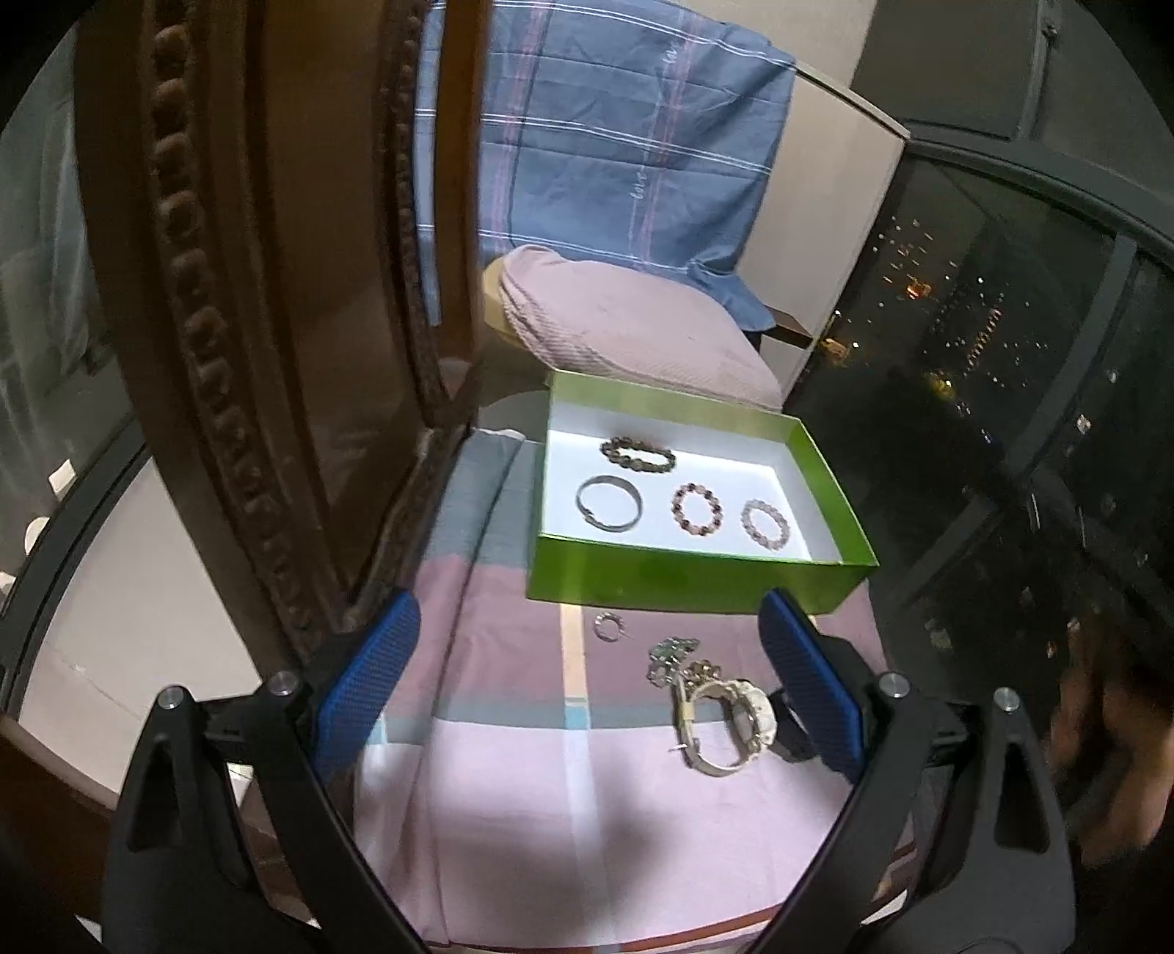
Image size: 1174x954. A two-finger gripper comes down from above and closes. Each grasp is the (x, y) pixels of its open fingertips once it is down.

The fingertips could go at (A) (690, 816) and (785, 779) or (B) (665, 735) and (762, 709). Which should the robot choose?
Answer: B

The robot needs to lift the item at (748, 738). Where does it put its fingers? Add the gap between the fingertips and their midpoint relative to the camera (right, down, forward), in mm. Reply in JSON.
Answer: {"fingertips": [[671, 770], [741, 677]], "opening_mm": 90, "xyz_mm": [80, 166, 253]}

